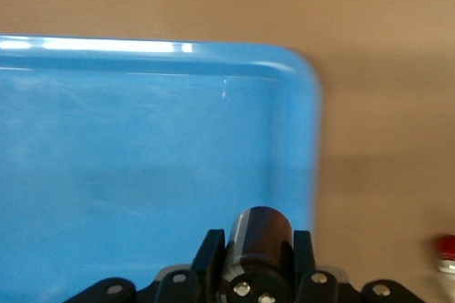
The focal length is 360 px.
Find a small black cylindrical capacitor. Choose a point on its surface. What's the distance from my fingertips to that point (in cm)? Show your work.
Where the fingertips would meet: at (257, 263), depth ≈ 16.4 cm
Small black cylindrical capacitor: at (255, 289), depth ≈ 12.8 cm
Forward = object depth − fingertip depth = 12.8 − 16.4 = -3.6 cm
Right of the fingertips ≈ 0.2 cm
Down from the fingertips ≈ -0.4 cm
Total distance = √(forward² + right² + down²) = √((-3.6)² + 0.2² + (-0.4)²) = 3.6 cm
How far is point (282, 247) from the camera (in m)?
0.143
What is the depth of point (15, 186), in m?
0.280
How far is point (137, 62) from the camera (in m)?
0.251
